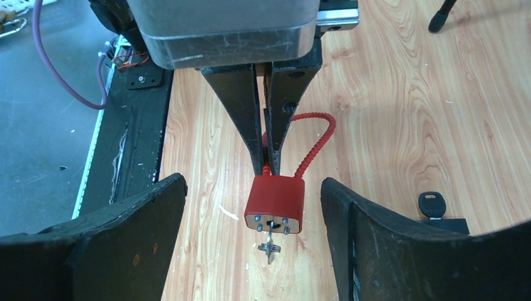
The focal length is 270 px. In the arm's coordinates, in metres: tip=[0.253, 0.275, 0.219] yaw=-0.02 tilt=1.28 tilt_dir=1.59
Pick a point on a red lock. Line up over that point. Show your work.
Red lock: at (275, 203)
Spot straight below the gripper: (252, 181)
Gap right in the image ≈ 0.011 m
Gap up in the image ≈ -0.011 m
Image right, in the arm's axes = (cos(yaw), sin(yaw)) = (cos(-0.02), sin(-0.02)) = (1.000, -0.020)
Image up, in the arm's axes = (-sin(yaw), cos(yaw)) = (0.020, 1.000)
Move = gap right × image right + gap up × image up = 0.011 × (1.000, -0.020) + (-0.011) × (0.020, 1.000) = (0.011, -0.011) m
Goal = tip + move = (0.253, 0.275) + (0.011, -0.011) = (0.264, 0.264) m
Distance to move = √(0.011² + (-0.011)²) = 0.016 m
Already lined up (within 0.02 m)? 0.016 < 0.02, so yes
